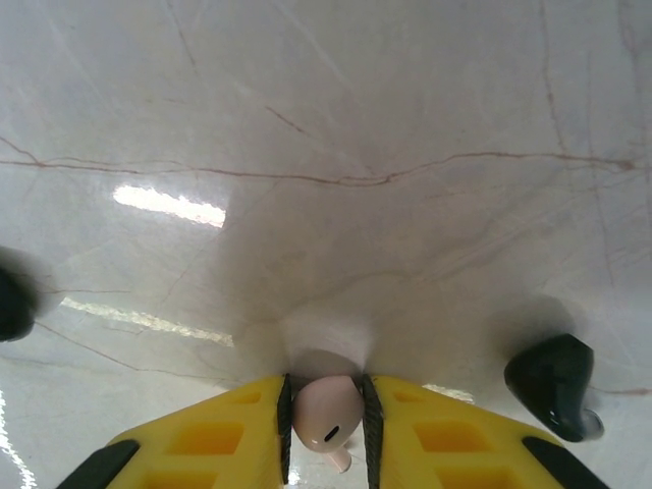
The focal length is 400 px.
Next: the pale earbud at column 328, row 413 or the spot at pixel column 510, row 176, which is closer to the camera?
The spot at pixel column 510, row 176 is closest.
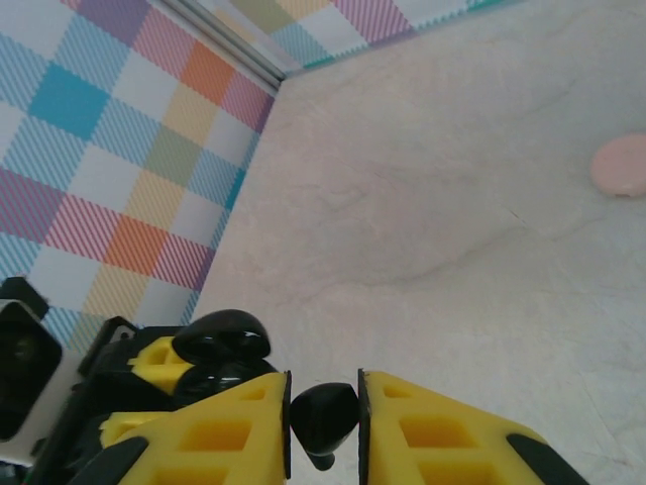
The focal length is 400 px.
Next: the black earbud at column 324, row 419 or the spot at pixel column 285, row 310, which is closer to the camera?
The black earbud at column 324, row 419 is closest.
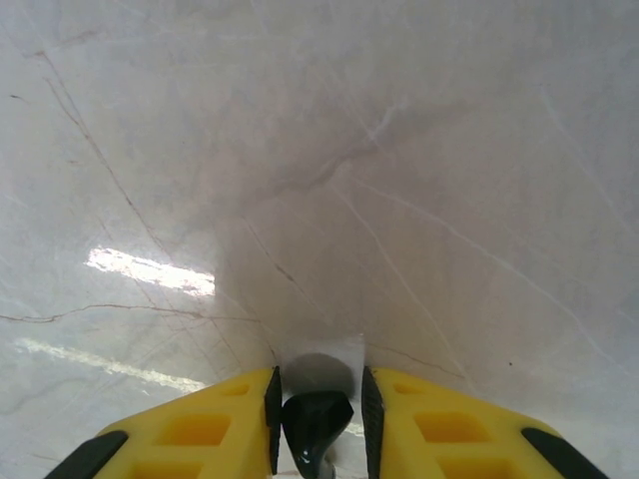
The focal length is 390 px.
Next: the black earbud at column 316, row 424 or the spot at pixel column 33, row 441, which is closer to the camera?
The black earbud at column 316, row 424 is closest.
